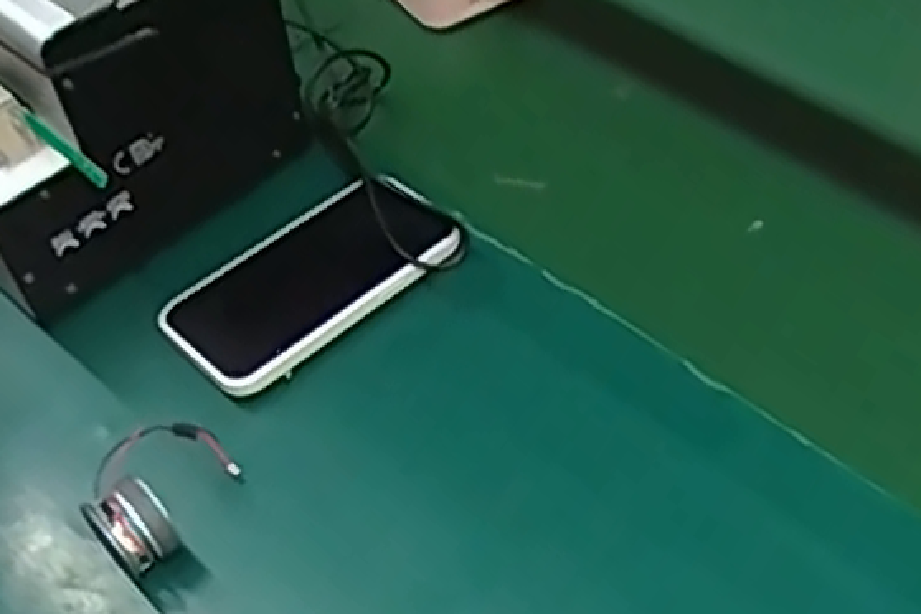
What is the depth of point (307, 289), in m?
0.572
